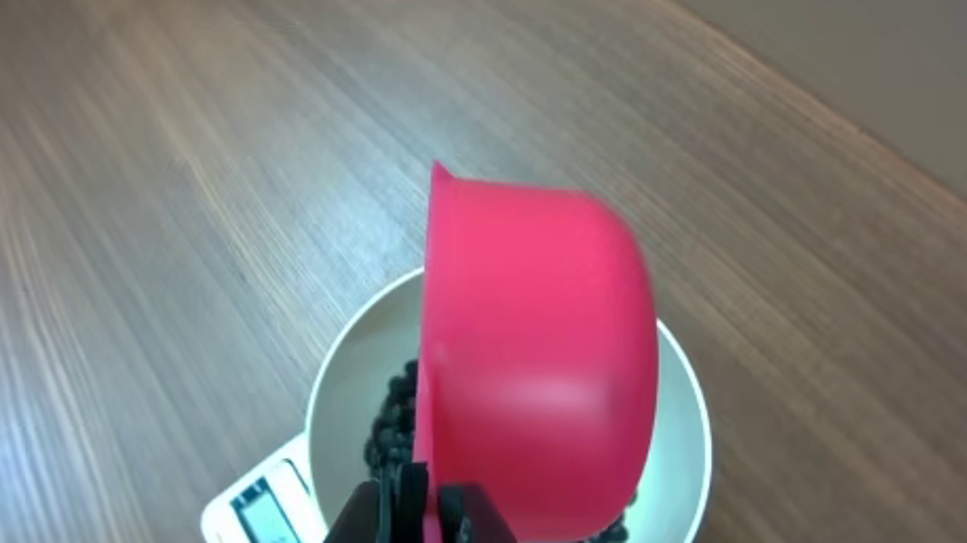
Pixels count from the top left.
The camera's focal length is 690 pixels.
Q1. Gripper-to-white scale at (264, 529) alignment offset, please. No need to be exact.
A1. 3 in left / 8 in down

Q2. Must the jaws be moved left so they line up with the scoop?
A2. Nope

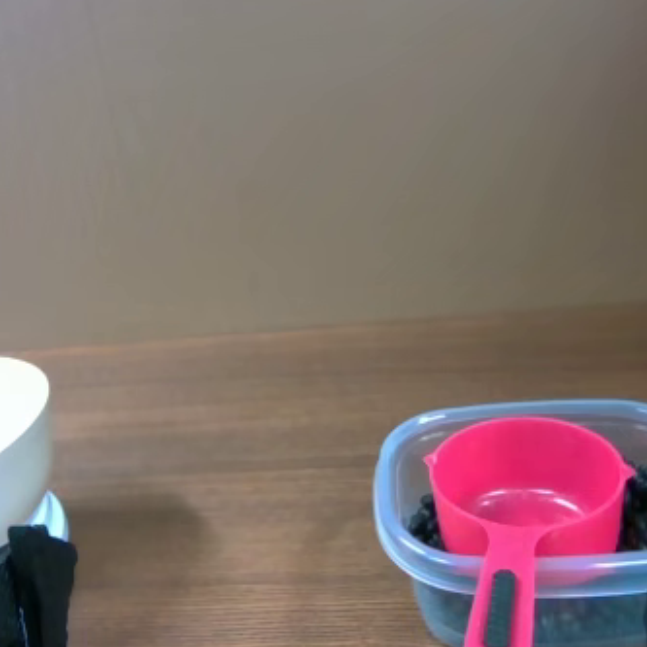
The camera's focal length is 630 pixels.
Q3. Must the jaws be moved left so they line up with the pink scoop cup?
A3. Nope

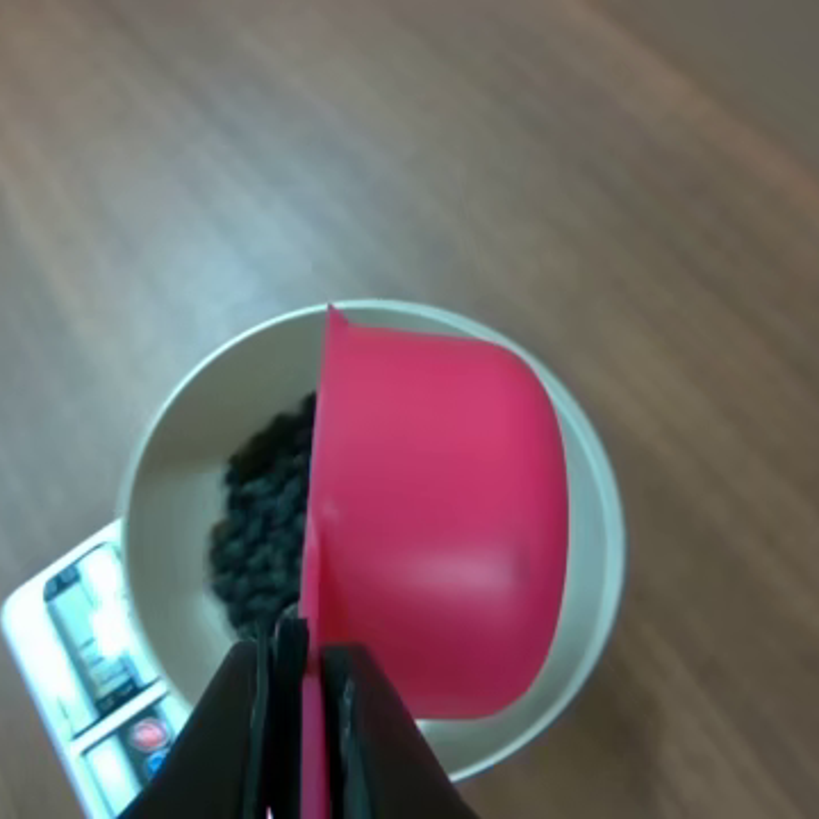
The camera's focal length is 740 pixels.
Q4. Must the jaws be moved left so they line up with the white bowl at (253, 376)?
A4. Yep

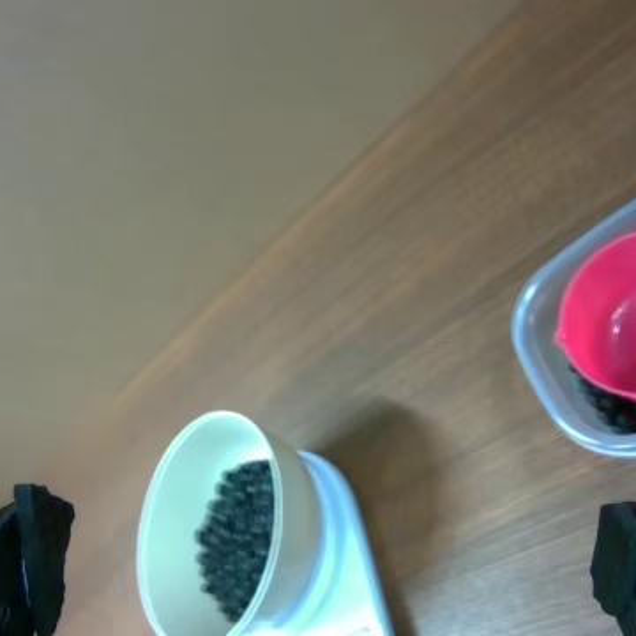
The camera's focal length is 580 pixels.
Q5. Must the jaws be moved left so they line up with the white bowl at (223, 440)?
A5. Yep

